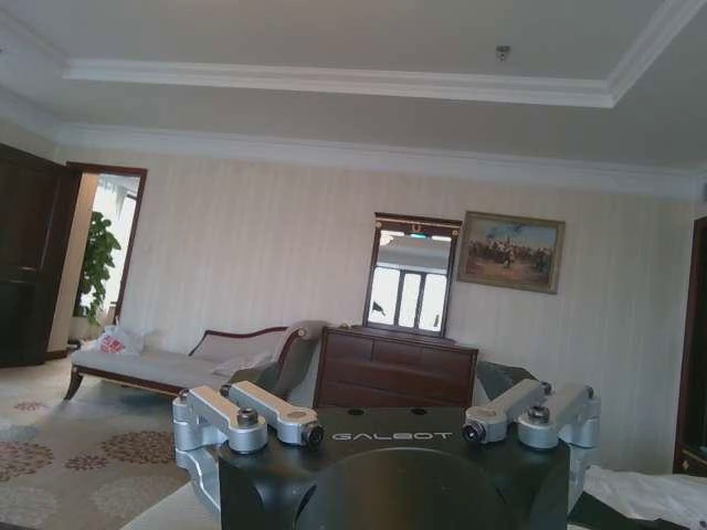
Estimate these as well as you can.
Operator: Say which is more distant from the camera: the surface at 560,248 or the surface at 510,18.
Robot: The surface at 560,248.
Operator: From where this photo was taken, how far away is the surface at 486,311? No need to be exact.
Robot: 3.6 m.
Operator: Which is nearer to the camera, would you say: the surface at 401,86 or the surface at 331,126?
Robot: The surface at 401,86.
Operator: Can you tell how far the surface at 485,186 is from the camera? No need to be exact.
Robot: 3.7 m.
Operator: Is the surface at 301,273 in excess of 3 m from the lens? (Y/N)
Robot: Y.
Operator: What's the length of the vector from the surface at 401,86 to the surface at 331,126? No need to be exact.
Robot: 0.8 m.
